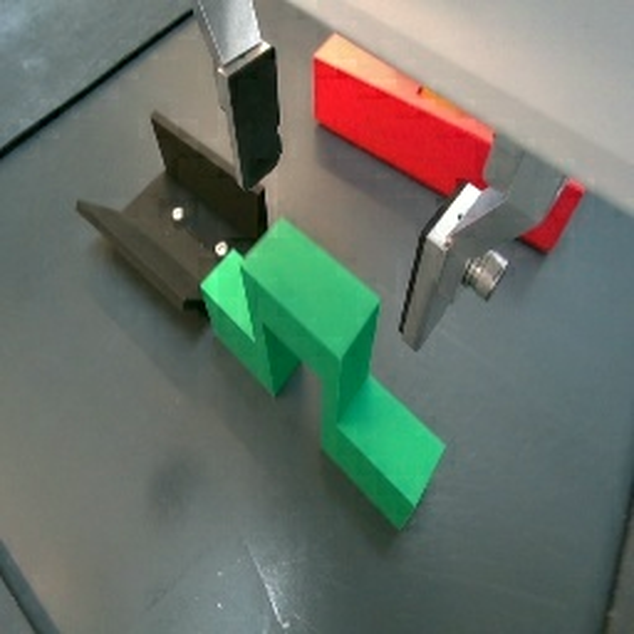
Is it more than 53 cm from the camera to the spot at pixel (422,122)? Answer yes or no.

no

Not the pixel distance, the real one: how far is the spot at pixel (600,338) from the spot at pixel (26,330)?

42.5 cm

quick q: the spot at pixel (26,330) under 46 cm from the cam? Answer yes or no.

yes

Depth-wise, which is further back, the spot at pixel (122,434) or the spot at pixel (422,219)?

the spot at pixel (422,219)

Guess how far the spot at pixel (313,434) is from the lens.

25.2 cm

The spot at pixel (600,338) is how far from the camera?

27.7 cm

